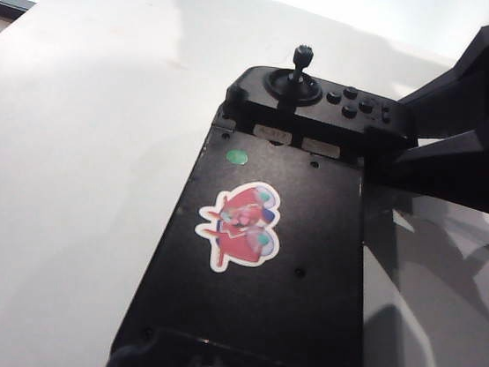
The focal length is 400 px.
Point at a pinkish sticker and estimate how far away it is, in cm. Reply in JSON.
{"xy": [243, 218], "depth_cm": 16.3}
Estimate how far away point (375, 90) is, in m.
0.312
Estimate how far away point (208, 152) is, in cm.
18.5
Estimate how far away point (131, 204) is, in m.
0.193
